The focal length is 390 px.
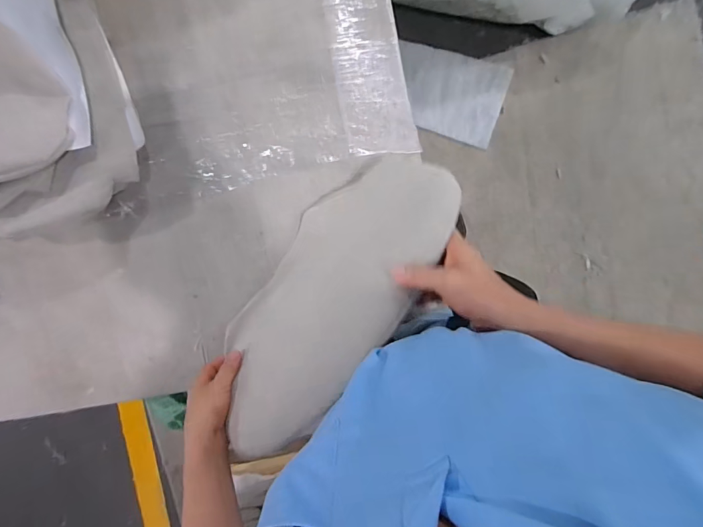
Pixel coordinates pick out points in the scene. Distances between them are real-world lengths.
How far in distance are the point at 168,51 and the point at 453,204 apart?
52.1cm

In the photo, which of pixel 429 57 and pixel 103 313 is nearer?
pixel 103 313

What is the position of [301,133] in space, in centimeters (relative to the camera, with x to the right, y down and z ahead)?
(-8.0, -20.5, 63.4)

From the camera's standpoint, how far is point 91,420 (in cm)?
149.0

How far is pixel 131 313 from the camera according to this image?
66.4cm

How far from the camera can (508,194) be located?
1340mm

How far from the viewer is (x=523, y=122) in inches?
51.69

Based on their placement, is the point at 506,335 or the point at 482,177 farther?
the point at 482,177

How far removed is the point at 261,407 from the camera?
498 mm

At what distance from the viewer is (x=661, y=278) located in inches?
53.39

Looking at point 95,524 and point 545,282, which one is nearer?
point 545,282

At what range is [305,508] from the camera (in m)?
0.252

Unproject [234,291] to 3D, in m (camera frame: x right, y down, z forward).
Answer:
(-0.197, 0.048, 0.653)

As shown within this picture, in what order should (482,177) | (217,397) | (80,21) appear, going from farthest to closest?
(482,177) > (80,21) > (217,397)

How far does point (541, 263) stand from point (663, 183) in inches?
16.76

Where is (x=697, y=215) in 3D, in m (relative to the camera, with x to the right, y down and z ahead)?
(1.094, -0.147, 1.303)

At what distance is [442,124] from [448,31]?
0.906 ft

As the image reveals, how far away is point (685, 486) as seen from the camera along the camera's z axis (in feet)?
0.600

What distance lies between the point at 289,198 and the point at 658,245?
1.309 m

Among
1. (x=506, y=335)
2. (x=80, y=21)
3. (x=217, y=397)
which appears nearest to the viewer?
(x=506, y=335)

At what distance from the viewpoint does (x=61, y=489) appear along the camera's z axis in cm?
153.0

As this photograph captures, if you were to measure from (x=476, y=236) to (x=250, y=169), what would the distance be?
0.931 m

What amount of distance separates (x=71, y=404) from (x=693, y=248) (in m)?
1.754
